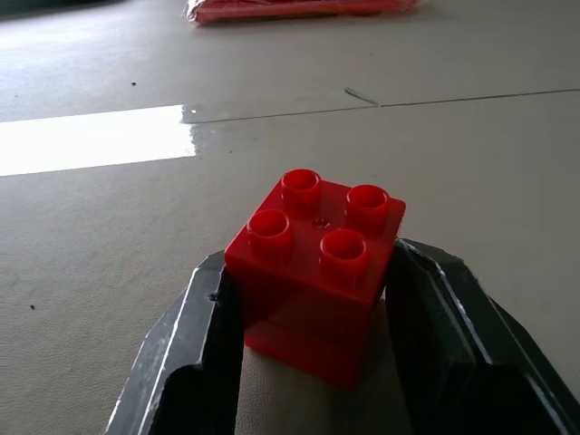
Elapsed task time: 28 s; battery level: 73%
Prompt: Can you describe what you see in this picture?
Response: A red toy building block with four round studs sits between two dark gripper fingers above a greyish surface, with a white strip to the left and something red at the top edge.

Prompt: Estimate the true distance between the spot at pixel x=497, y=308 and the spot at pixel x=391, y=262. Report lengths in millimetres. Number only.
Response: 28

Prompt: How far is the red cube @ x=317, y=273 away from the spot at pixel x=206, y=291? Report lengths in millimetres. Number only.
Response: 23

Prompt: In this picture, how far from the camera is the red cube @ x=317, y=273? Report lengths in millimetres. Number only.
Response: 74

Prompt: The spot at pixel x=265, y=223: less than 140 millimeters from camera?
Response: Yes

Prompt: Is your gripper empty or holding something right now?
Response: Holding something

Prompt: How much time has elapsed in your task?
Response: 28 seconds have elapsed in the task.

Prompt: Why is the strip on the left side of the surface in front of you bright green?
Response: The strip on the left isn't green; it's white.

